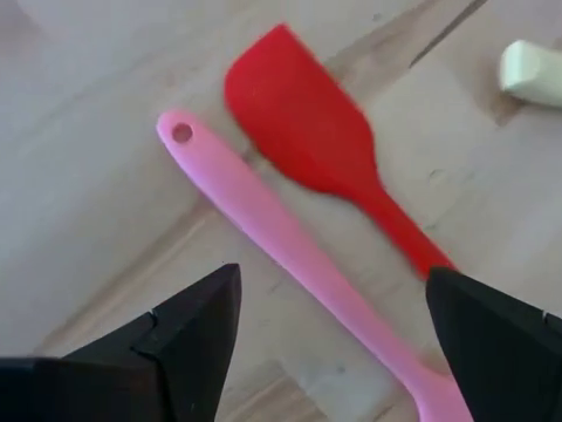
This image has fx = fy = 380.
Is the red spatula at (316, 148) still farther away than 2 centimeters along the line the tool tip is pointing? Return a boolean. True
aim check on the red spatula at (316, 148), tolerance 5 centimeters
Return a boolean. True
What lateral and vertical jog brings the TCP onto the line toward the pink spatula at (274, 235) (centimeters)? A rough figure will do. That's 2 centimeters left and 0 centimeters up.
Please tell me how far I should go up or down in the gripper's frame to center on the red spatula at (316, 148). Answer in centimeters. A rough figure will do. Move 3 centimeters up.
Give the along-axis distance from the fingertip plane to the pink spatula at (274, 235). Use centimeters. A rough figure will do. Close to 3 centimeters.
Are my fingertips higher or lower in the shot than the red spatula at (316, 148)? The fingertips are lower in the shot.
